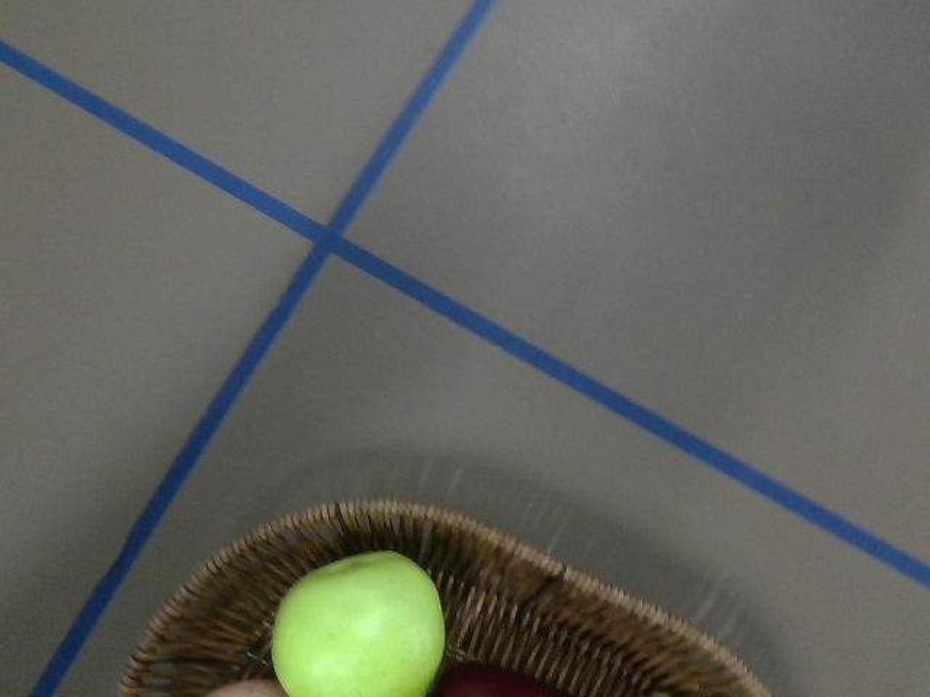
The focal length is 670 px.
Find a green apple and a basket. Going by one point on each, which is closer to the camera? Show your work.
Green apple: at (359, 628), depth ≈ 26.1 cm
Basket: at (525, 613), depth ≈ 31.9 cm
Comparison: 26.1 < 31.9
Answer: green apple
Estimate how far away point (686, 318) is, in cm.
34.3
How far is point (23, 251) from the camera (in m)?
0.34
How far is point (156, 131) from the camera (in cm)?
34.7
